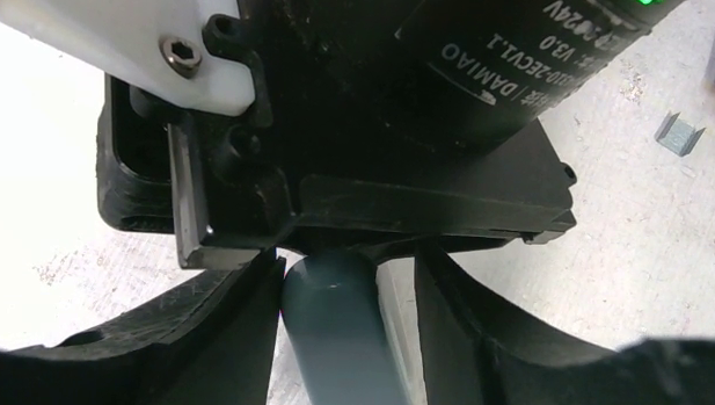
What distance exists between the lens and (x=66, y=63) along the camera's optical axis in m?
0.230

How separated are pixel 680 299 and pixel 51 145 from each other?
280 mm

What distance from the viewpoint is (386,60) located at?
0.073m

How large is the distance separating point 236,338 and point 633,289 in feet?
0.579

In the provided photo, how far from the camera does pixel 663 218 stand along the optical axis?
211 mm

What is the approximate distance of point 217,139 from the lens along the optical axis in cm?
6.2

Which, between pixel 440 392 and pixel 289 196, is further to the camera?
pixel 440 392

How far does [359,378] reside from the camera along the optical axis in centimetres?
13.8

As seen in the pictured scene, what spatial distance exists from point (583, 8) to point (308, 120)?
0.128 feet

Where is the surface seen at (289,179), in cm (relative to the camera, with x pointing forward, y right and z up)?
(6.2, -0.8, 0.3)

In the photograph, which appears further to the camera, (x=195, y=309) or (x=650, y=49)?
(x=650, y=49)

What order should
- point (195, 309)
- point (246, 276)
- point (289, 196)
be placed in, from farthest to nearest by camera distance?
1. point (246, 276)
2. point (195, 309)
3. point (289, 196)

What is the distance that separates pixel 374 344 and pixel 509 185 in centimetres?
6.3

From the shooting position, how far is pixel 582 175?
215mm

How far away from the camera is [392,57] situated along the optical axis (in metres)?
0.072

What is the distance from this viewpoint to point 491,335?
76 mm

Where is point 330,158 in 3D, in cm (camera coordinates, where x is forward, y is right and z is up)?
(6.8, -0.4, 0.6)

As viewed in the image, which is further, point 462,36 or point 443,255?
point 443,255

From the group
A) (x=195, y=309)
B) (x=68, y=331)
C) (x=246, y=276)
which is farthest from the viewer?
(x=68, y=331)

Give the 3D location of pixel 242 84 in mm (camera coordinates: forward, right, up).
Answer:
(65, -15, 15)

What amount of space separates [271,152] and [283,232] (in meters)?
0.010

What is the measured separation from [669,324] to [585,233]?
0.161ft

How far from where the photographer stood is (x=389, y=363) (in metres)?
0.137
